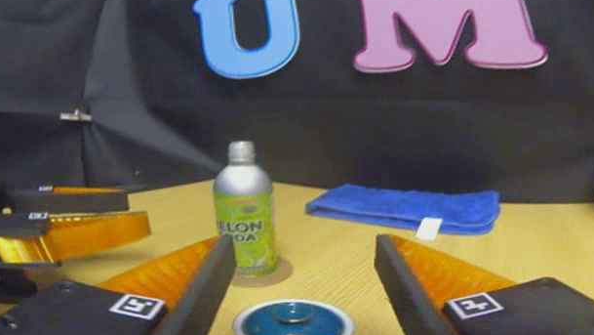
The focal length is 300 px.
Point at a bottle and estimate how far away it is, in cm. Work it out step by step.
Position in the image: (245, 211)
Opposite edges: (215, 211), (272, 206)
Size in pixels = sqrt((272 - 215)^2 + (211 - 206)^2) = 57 px
True size ≈ 6.1 cm
Distance = focal length * true size / size in pixels = 300 * 6.1 / 57 = 32.1 cm
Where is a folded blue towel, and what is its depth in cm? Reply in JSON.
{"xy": [405, 208], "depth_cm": 50.8}
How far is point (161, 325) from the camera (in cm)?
6.0
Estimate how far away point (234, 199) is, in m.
0.29
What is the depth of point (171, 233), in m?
0.49
